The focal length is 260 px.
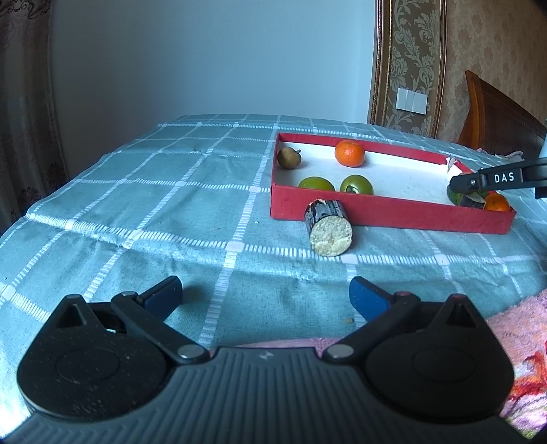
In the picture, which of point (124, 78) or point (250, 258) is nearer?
point (250, 258)

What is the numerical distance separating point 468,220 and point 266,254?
0.22m

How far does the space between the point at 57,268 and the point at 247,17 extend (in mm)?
907

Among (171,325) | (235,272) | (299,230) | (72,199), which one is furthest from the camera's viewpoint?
(72,199)

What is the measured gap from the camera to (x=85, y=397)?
0.03 meters

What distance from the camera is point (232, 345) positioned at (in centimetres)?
12.5

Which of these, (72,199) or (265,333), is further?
(72,199)

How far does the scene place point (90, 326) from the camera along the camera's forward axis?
6.0 cm

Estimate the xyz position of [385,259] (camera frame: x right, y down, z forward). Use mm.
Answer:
(96, 35, 188)

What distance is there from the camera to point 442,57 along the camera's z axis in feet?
2.47

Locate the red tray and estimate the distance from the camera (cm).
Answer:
(393, 215), 21.5 cm

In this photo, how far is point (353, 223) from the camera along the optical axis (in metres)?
0.23

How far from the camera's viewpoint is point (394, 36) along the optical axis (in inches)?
27.39

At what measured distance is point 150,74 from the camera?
72.8 cm

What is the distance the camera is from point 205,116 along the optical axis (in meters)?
0.68

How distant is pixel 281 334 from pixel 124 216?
0.19m

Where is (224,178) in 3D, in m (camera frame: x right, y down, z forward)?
(-0.052, -0.046, 0.308)

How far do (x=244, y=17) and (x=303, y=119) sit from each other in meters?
0.45
